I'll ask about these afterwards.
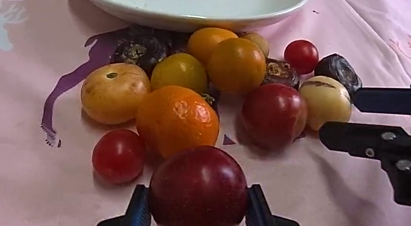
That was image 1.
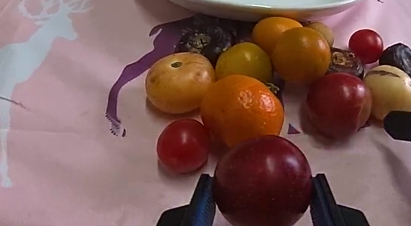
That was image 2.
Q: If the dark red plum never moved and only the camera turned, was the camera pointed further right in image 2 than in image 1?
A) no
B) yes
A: A)
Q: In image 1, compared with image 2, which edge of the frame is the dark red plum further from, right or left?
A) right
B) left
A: A)
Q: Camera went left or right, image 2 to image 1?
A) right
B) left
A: A)
